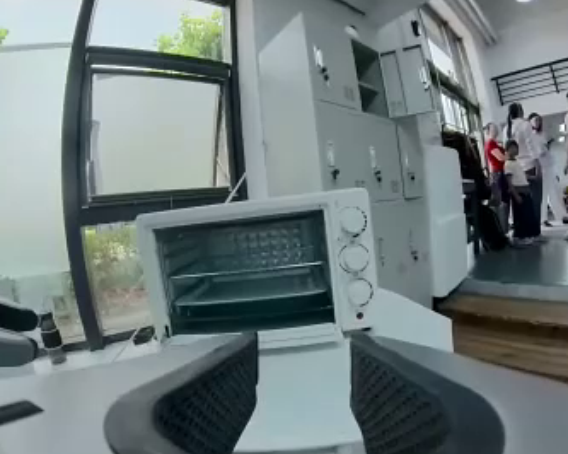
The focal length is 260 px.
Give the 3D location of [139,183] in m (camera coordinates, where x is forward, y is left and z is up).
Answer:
(1.308, 0.801, 0.230)

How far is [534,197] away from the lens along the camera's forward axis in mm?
2144

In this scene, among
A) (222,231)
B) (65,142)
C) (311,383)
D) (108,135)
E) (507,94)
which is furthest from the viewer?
(507,94)

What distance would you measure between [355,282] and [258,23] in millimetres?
1585

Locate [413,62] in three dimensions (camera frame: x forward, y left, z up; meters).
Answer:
(1.152, -0.710, 0.904)

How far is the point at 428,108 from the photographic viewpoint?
115.6cm

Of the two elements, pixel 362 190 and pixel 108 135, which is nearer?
pixel 362 190

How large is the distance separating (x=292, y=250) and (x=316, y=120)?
568mm

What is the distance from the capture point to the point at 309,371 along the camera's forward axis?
370mm

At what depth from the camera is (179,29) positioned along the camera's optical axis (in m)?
1.338

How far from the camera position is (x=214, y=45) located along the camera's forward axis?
1.474 meters

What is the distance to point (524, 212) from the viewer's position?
2273mm

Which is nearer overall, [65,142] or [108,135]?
[65,142]

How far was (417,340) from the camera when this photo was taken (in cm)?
40.1

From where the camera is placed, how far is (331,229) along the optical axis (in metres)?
0.429

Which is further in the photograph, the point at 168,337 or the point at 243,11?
the point at 243,11

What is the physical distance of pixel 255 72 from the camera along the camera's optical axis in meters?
1.301

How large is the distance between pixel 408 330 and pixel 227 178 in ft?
4.504

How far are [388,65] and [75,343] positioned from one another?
7.345ft

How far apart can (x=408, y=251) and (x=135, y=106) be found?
5.695ft

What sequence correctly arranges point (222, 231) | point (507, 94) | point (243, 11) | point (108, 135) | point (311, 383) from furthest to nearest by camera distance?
point (507, 94)
point (243, 11)
point (108, 135)
point (222, 231)
point (311, 383)

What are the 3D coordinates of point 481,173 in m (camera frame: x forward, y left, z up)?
(2.345, -2.180, 0.568)

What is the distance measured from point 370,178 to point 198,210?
36.24 inches
